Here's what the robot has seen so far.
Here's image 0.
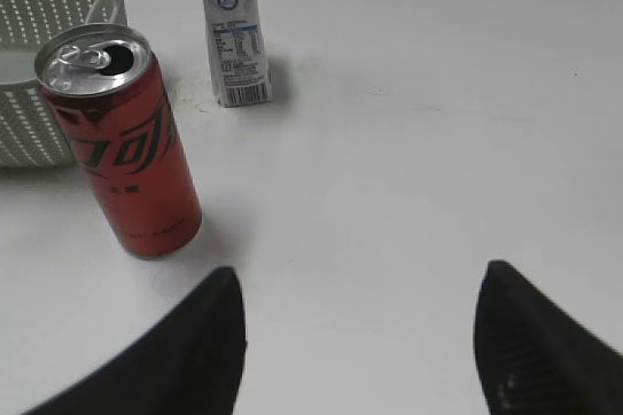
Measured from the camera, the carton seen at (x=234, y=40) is 40.9 cm away.
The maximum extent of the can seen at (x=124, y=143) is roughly 14.6 cm.
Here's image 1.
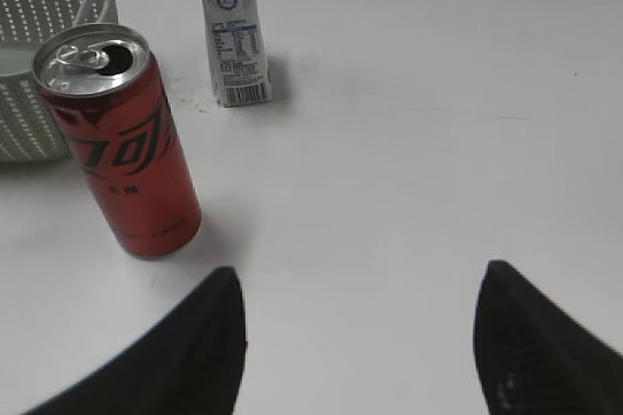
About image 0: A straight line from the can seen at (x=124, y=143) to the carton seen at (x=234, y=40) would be 15.1 cm long.
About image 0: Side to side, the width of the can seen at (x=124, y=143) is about 5.4 cm.
